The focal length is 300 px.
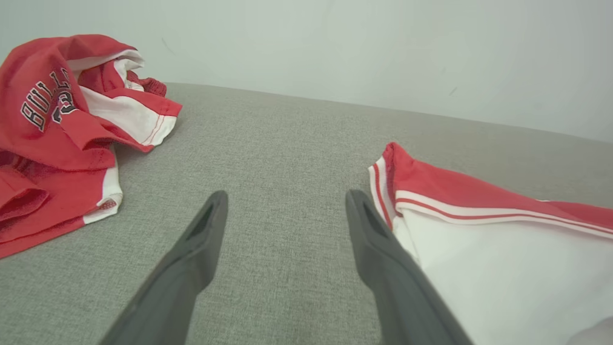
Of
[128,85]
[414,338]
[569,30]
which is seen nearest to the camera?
[414,338]

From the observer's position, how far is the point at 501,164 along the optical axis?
0.327 metres

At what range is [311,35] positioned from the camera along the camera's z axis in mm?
561

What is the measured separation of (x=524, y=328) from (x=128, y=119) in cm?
35.2

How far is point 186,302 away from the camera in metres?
0.071

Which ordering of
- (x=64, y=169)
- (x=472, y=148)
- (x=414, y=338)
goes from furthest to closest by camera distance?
(x=472, y=148) > (x=64, y=169) > (x=414, y=338)

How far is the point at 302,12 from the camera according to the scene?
0.542 meters

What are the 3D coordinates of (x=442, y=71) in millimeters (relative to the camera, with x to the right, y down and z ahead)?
(261, -193, 589)

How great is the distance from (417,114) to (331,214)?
268 millimetres

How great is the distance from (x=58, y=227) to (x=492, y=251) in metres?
0.309

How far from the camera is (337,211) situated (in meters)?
0.233

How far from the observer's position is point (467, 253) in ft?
0.689

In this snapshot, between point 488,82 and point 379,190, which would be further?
point 488,82

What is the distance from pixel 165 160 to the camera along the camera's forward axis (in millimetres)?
262

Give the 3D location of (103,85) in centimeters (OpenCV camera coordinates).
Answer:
(-20.4, -8.8, 27.9)

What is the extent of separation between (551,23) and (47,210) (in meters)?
0.773

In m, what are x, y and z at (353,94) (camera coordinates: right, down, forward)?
(0.095, -0.159, 0.614)

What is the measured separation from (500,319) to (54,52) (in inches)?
14.80

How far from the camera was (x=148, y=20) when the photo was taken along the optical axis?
0.549 m

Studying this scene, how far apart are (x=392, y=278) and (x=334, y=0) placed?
1.852 ft

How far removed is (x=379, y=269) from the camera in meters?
0.081

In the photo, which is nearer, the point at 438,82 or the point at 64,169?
the point at 64,169

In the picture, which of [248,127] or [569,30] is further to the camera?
[569,30]
